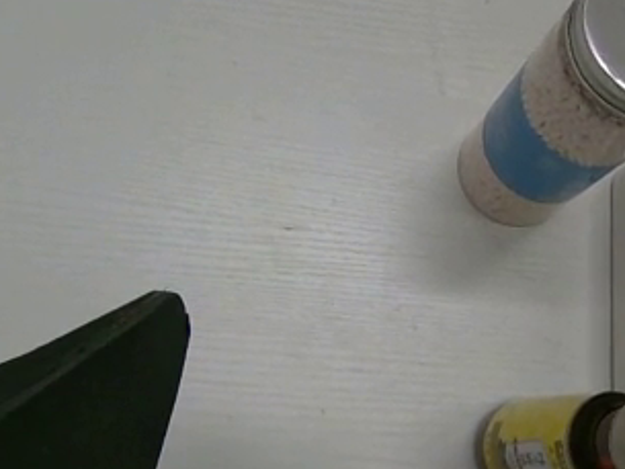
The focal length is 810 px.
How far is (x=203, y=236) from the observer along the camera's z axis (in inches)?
14.97

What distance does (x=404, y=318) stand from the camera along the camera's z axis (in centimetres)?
37.9

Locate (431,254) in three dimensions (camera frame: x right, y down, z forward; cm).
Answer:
(5.8, 1.0, 38.9)

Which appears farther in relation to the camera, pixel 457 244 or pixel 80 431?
pixel 457 244

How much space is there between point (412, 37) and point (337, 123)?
6.5 cm

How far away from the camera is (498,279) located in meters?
0.389

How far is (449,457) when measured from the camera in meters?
0.363

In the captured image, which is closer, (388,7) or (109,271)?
(109,271)

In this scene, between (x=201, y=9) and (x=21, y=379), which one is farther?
(x=201, y=9)

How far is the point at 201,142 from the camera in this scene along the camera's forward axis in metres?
0.392

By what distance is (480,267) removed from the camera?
389 mm

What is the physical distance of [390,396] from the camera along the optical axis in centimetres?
36.9

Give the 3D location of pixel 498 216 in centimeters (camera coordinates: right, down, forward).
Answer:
(9.2, -0.9, 38.9)

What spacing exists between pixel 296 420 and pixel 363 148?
5.30 inches

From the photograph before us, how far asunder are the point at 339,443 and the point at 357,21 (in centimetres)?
21.2

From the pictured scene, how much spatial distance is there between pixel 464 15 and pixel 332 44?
0.246ft

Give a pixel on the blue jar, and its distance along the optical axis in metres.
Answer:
(593, 93), 0.266 metres

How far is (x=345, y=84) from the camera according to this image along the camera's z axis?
408 mm
